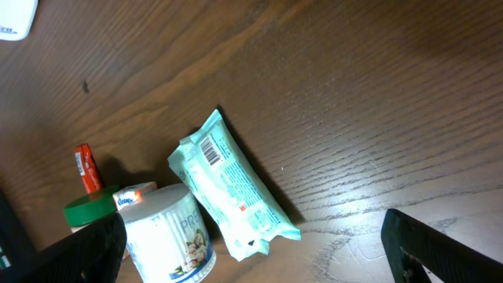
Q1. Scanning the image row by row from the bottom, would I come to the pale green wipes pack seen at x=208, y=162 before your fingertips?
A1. no

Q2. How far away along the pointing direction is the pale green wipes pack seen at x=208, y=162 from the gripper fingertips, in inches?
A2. 5.2in

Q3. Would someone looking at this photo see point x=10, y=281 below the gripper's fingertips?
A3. yes

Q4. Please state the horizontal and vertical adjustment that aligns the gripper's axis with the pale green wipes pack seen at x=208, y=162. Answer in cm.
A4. left: 3.8cm, down: 4.4cm

